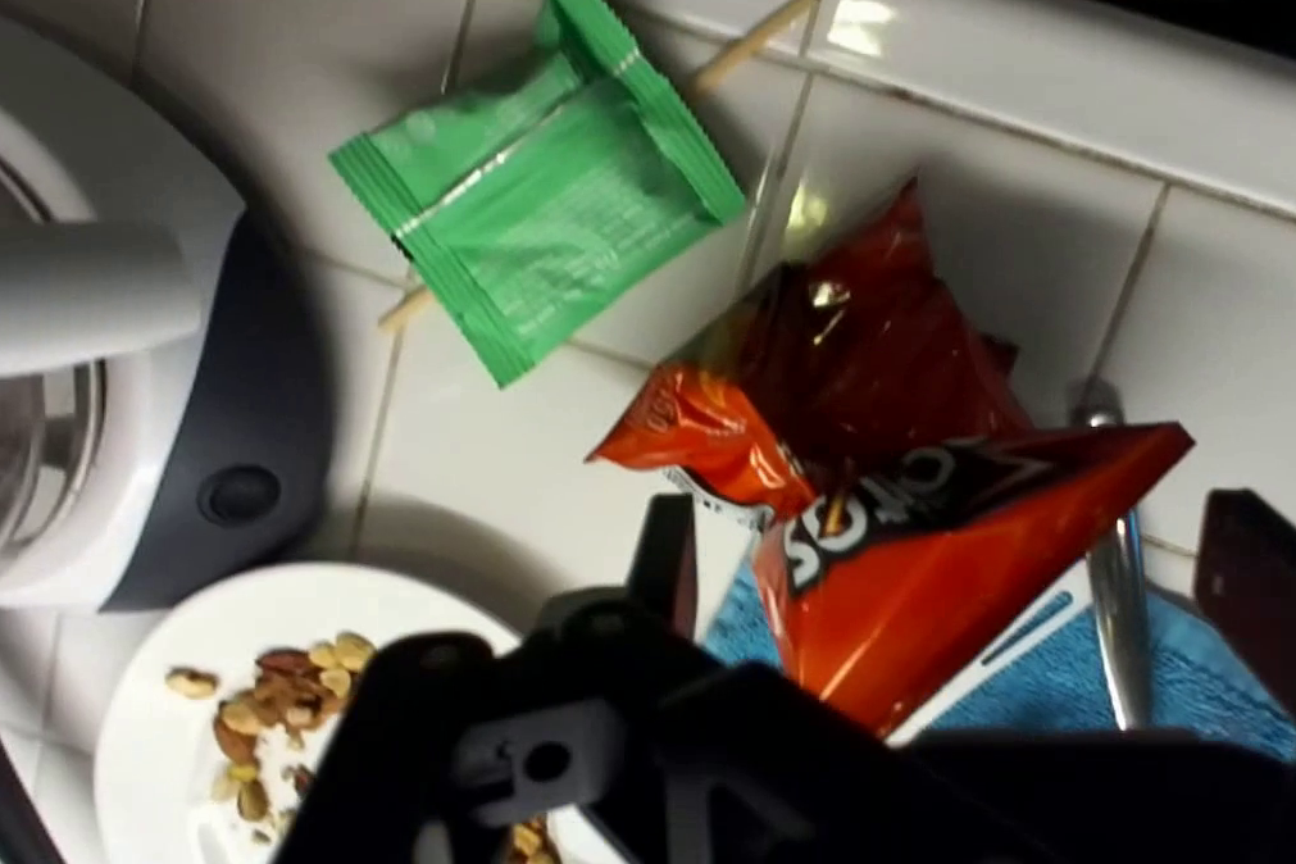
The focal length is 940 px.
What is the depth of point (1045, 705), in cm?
30.3
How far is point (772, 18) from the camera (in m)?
0.281
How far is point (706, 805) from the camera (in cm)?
9.5
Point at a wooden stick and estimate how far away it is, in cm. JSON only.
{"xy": [701, 83], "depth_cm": 28.9}
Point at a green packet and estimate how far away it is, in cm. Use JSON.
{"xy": [548, 182], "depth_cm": 28.4}
